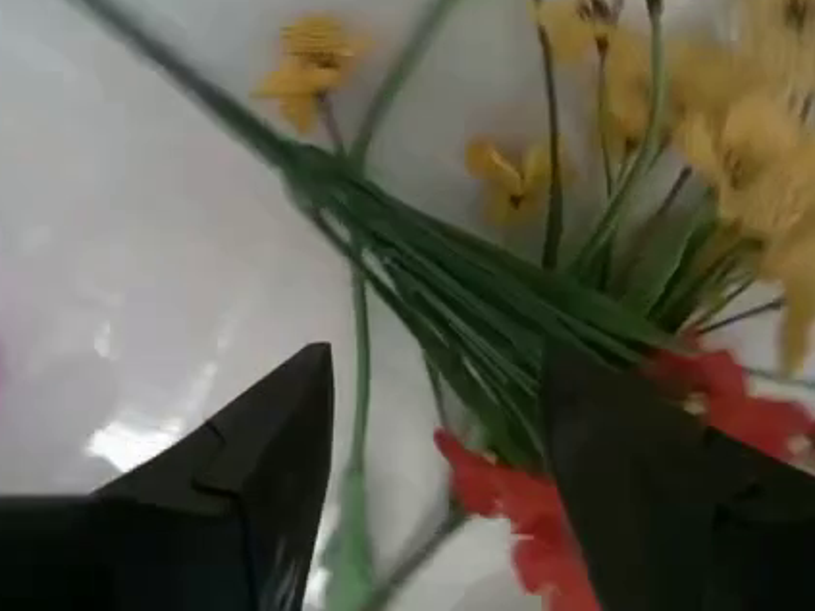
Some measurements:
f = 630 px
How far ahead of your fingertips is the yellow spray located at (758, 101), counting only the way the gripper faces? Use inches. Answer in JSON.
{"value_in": 2.7}

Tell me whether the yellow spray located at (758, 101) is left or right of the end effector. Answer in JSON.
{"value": "right"}

